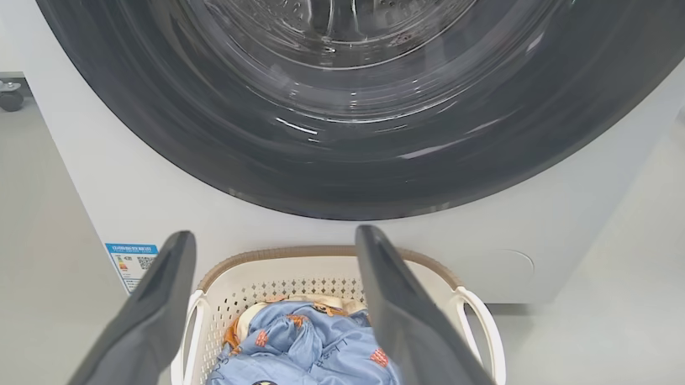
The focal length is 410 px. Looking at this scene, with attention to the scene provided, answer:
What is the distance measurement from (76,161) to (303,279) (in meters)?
0.30

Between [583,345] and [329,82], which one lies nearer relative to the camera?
[329,82]

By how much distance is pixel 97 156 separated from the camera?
392 mm

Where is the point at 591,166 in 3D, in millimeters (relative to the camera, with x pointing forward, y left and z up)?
(451, -241, 26)

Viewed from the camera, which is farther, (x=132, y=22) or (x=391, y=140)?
(x=391, y=140)

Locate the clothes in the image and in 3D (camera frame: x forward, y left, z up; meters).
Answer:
[301,374], at (0.435, 0.044, -0.193)

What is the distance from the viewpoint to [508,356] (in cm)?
58.0

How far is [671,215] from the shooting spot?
2.715 feet

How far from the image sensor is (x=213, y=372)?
0.42 m

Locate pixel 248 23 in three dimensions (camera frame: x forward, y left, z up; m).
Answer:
(0.360, 0.084, 0.151)

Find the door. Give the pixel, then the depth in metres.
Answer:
(133, 81), 0.321 metres

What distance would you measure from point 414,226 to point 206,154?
0.25 m

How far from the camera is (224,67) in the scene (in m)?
0.35

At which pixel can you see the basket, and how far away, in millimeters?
(309,268), 503 millimeters

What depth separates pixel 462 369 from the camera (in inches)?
2.80

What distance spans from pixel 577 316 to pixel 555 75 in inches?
16.93

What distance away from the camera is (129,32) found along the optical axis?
0.30 meters

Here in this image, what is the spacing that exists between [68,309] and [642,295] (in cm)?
85.7

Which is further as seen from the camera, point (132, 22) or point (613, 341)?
point (613, 341)

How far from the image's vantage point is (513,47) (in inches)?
13.97
